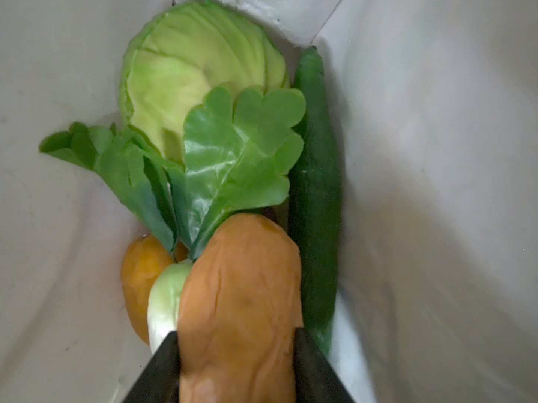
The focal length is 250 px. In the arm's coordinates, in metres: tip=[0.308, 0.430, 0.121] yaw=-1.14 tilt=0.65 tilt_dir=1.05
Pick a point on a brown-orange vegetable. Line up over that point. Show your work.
Brown-orange vegetable: pixel (237, 287)
Where the gripper would land: (235, 343)
Gap right in the picture ≈ 0.007 m
Gap up in the picture ≈ 0.024 m
Picture right, in the arm's axes = (cos(yaw), sin(yaw)) = (cos(-1.14), sin(-1.14)) = (0.418, -0.909)
Picture up, in the arm's axes = (-sin(yaw), cos(yaw)) = (0.909, 0.418)
Move = gap right × picture right + gap up × picture up = 0.007 × (0.418, -0.909) + 0.024 × (0.909, 0.418) = (0.025, 0.004) m
New position = tip + move = (0.308, 0.430) + (0.025, 0.004) = (0.333, 0.434) m
Length of the move = √(0.025² + 0.004²) = 0.025 m
Lined up before moving (within 0.02 m)? 0.025 ≥ 0.02, so no
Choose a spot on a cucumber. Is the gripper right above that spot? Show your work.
Cucumber: pixel (313, 210)
Where the gripper would land: (235, 343)
Gap right in the picture ≈ 0.025 m
Gap up in the picture ≈ 0.047 m
Picture right, in the arm's axes = (cos(yaw), sin(yaw)) = (cos(-1.14), sin(-1.14)) = (0.418, -0.909)
Picture up, in the arm's axes = (-sin(yaw), cos(yaw)) = (0.909, 0.418)
Move = gap right × picture right + gap up × picture up = 0.025 × (0.418, -0.909) + 0.047 × (0.909, 0.418) = (0.053, -0.003) m
New position = tip + move = (0.308, 0.430) + (0.053, -0.003) = (0.361, 0.427) m
Length of the move = √(0.053² + (-0.003)²) = 0.053 m
Lined up (within 0.02 m)? 0.053 ≥ 0.02, so no
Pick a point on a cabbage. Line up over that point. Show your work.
Cabbage: pixel (197, 70)
Where the gripper would land: (235, 343)
Gap right in the picture ≈ -0.016 m
Gap up in the picture ≈ 0.101 m
Picture right, in the arm's axes = (cos(yaw), sin(yaw)) = (cos(-1.14), sin(-1.14)) = (0.418, -0.909)
Picture up, in the arm's axes = (-sin(yaw), cos(yaw)) = (0.909, 0.418)
Move = gap right × picture right + gap up × picture up = -0.016 × (0.418, -0.909) + 0.101 × (0.909, 0.418) = (0.085, 0.057) m
New position = tip + move = (0.308, 0.430) + (0.085, 0.057) = (0.393, 0.487) m
Length of the move = √(0.085² + 0.057²) = 0.102 m
Lined up before moving (within 0.02 m)? 0.102 ≥ 0.02, so no
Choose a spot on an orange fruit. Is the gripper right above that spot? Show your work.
Orange fruit: pixel (139, 284)
Where the gripper would land: (235, 343)
Gap right in the picture ≈ -0.073 m
Gap up in the picture ≈ 0.006 m
Picture right, in the arm's axes = (cos(yaw), sin(yaw)) = (cos(-1.14), sin(-1.14)) = (0.418, -0.909)
Picture up, in the arm's axes = (-sin(yaw), cos(yaw)) = (0.909, 0.418)
Move = gap right × picture right + gap up × picture up = -0.073 × (0.418, -0.909) + 0.006 × (0.909, 0.418) = (-0.025, 0.069) m
New position = tip + move = (0.308, 0.430) + (-0.025, 0.069) = (0.283, 0.499) m
Length of the move = √((-0.025)² + 0.069²) = 0.073 m
Lined up (within 0.02 m)? 0.073 ≥ 0.02, so no
